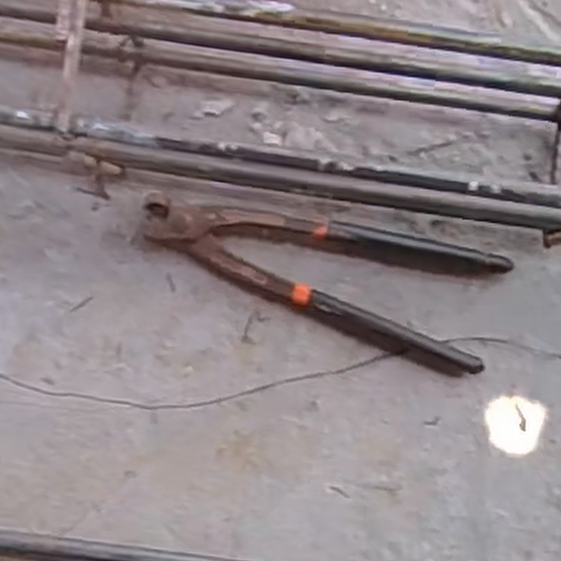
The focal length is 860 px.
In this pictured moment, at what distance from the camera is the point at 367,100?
528mm

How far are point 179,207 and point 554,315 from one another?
0.241m

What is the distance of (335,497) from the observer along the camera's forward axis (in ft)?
1.761

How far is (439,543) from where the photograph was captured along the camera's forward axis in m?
0.536

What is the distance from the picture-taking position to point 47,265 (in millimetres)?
539

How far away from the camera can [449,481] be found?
1.756 ft

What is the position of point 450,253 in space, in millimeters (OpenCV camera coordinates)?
(103, -15, 526)

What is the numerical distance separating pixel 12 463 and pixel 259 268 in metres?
0.201

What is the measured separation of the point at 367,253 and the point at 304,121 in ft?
0.297

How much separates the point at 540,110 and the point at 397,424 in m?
0.204

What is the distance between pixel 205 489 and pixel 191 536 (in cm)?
3.1

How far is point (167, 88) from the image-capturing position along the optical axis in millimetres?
537

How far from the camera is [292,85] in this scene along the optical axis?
1.770 ft

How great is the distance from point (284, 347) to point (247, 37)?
0.186m

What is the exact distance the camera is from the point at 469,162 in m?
0.536

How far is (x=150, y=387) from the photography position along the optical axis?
53.5 centimetres

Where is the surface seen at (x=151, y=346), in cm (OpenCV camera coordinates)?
(-8.2, 4.2, 53.7)

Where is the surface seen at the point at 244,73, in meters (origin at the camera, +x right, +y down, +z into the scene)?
(-0.022, -0.124, 0.536)
